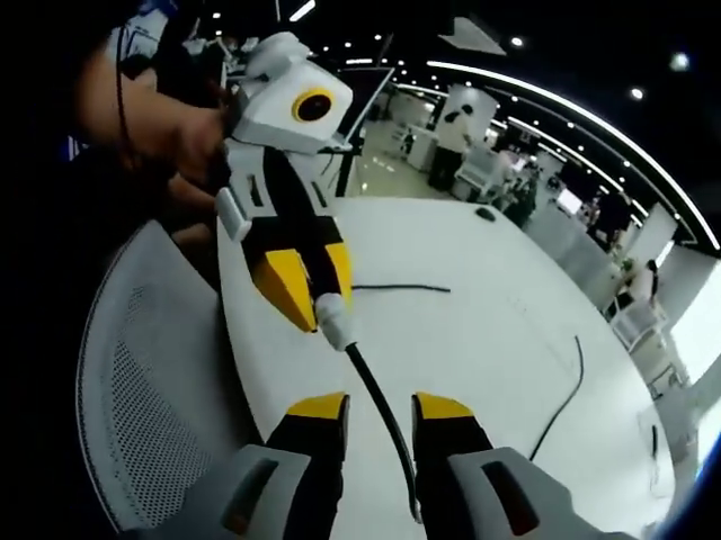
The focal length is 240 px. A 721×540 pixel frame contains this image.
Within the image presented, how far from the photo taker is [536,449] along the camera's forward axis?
0.785ft

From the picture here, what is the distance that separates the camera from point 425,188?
3.286m

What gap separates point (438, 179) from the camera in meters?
3.176

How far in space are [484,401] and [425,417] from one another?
0.301m

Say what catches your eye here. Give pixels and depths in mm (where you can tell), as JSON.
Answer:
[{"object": "gland", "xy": [332, 318], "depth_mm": 123}, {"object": "mesh chair", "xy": [148, 395]}, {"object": "cable", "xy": [379, 406]}]

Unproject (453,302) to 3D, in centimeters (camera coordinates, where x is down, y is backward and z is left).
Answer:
(4.4, -44.6, -16.1)

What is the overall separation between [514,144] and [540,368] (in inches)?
139.08

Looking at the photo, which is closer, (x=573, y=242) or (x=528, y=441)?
(x=528, y=441)

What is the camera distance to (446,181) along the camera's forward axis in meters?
3.123

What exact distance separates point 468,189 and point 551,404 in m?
3.046

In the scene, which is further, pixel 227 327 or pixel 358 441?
pixel 227 327

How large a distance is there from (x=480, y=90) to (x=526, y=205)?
13.152 feet

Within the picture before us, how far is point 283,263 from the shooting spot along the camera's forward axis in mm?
119

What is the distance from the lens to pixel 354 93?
1.600 ft

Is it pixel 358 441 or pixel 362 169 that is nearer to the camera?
pixel 358 441

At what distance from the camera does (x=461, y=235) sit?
689mm

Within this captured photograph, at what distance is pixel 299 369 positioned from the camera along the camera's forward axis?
271mm

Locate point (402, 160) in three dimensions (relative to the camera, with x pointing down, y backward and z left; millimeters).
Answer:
(-2263, -4093, -596)
